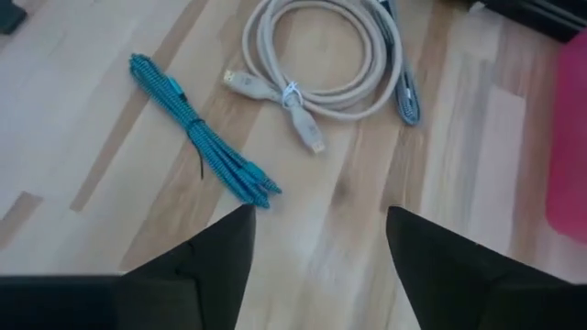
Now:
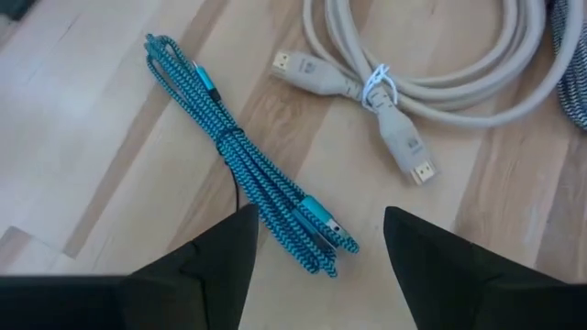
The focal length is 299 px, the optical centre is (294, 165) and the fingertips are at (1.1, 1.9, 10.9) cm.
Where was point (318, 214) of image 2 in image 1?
[257, 172]
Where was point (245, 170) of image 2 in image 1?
[208, 146]
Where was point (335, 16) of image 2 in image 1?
[263, 49]
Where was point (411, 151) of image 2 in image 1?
[311, 134]
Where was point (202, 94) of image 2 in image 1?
[175, 97]
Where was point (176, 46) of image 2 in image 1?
[153, 62]
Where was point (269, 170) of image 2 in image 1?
[223, 146]
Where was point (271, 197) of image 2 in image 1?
[226, 163]
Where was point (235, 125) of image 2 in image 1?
[199, 117]
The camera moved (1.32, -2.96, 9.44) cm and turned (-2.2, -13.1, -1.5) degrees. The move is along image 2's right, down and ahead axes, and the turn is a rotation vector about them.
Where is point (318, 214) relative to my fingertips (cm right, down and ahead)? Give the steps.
In image 1: (257, 172)
Lens distortion: small
Corrected for the turn = (257, 172) rotated by (2.2, 13.1, 1.5) degrees = (326, 160)
Parallax in y = 160 - 214 = -54 px
Pixels from centre = 160 - 165 = -5 px
Depth = (focal length * move down - pixels from centre * move ahead) / parallax = (299 * (-2.96) - (-5) * 9.44) / (-54) = (-885.04 - (-47.2)) / (-54) = -837.84 / (-54) = 15.5 cm
Right of the camera = (x - centre x) * depth / focal length = (318 - 294) * 15.5 / 299 = 1.2 cm
Down from the camera = (y - centre y) * depth / focal length = (214 - 165) * 15.5 / 299 = 2.5 cm
Offset = (right, down, depth) - fingertips = (1.2, 2.5, 15.5) - (1.1, 1.9, 10.9) = (0.1, 0.6, 4.6) cm
Would closing now pinch that exact spot? no
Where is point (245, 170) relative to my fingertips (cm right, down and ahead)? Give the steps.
In image 1: (208, 146)
Lens distortion: small
Corrected for the turn = (208, 146) rotated by (2.2, 13.1, 1.5) degrees = (279, 134)
Parallax in y = 134 - 170 = -36 px
Pixels from centre = 134 - 165 = -31 px
Depth = (focal length * move down - pixels from centre * move ahead) / parallax = (299 * (-2.96) - (-31) * 9.44) / (-36) = (-885.04 - (-292.64)) / (-36) = -592.4 / (-36) = 16.5 cm
Right of the camera = (x - centre x) * depth / focal length = (245 - 294) * 16.5 / 299 = -2.7 cm
Down from the camera = (y - centre y) * depth / focal length = (170 - 165) * 16.5 / 299 = 0.3 cm
Offset = (right, down, depth) - fingertips = (-2.7, 0.3, 16.5) - (1.1, 1.9, 10.9) = (-3.8, -1.6, 5.6) cm
Would closing now pinch that exact spot? no
